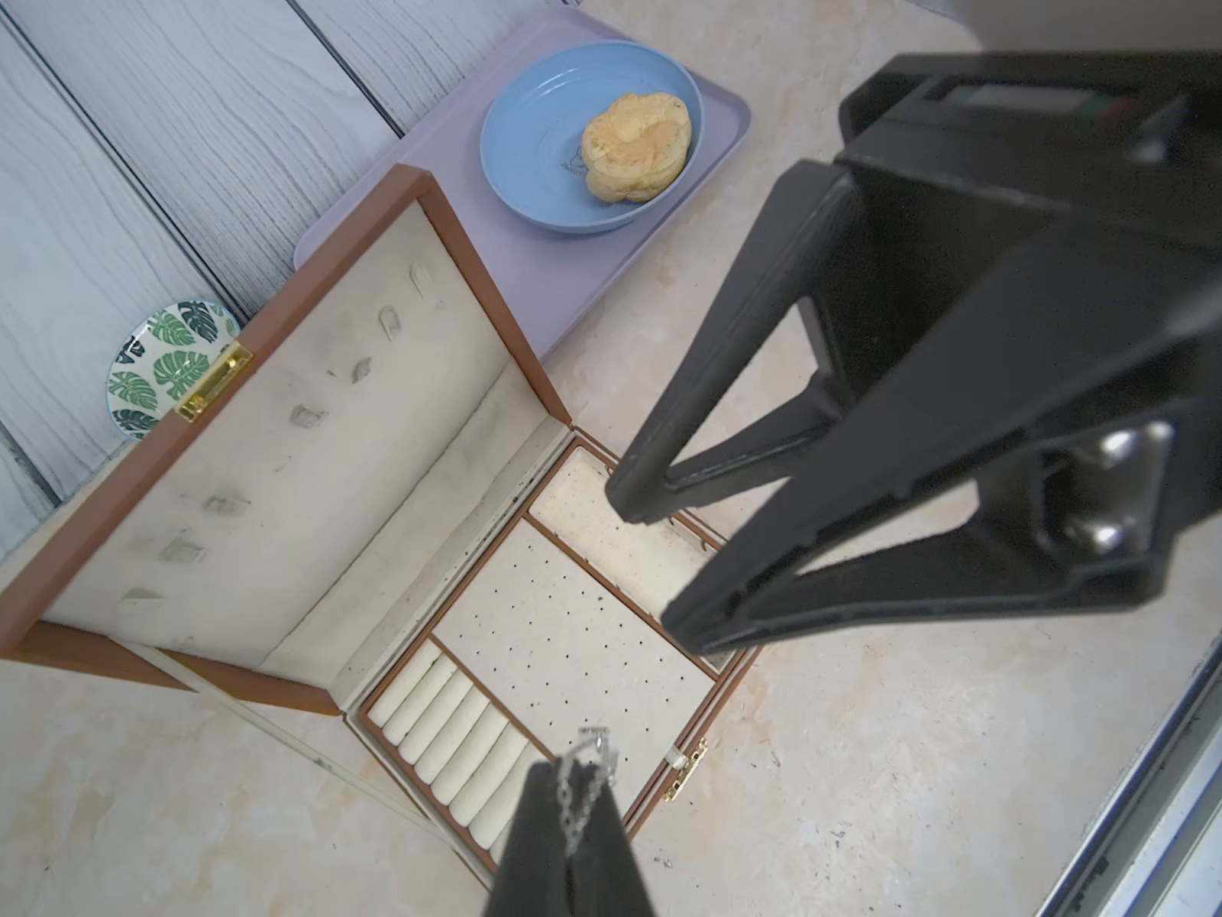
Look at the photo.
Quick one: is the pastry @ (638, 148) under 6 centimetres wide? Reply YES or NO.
NO
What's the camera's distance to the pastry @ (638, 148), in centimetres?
42.4 centimetres
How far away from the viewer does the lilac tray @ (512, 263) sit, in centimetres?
45.6 centimetres
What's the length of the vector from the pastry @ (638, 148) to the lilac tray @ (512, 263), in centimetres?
13.4 centimetres
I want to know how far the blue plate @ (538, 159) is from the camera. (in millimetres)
483 millimetres
